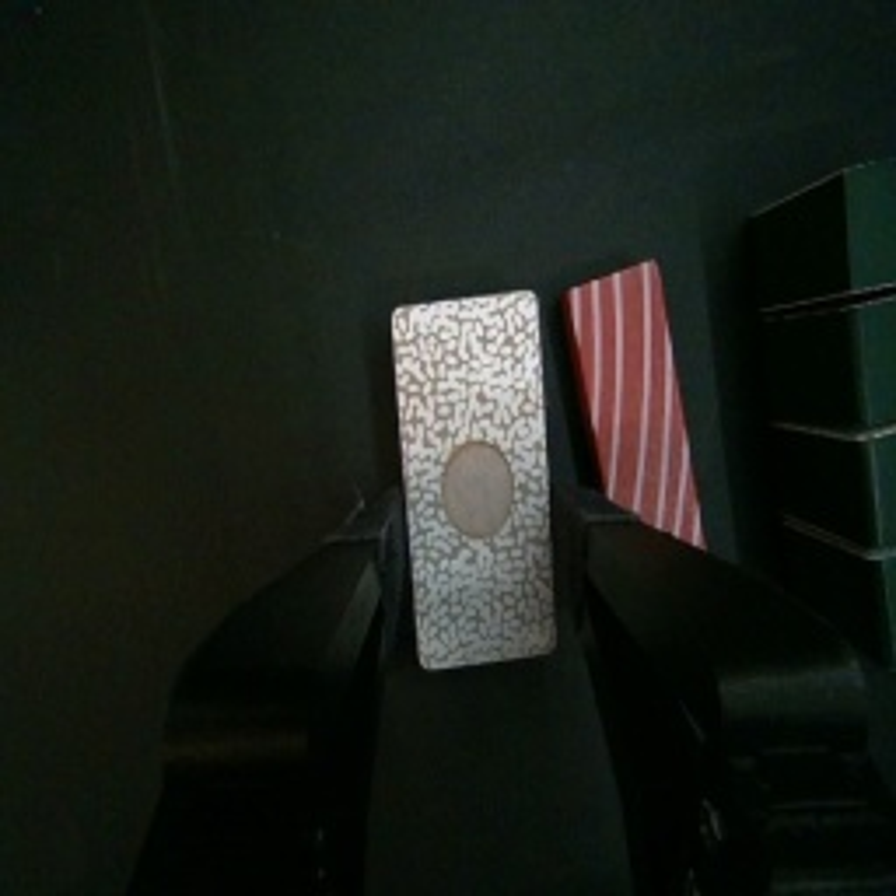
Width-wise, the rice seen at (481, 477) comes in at 3.5 cm.
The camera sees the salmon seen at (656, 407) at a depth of 14.6 cm.
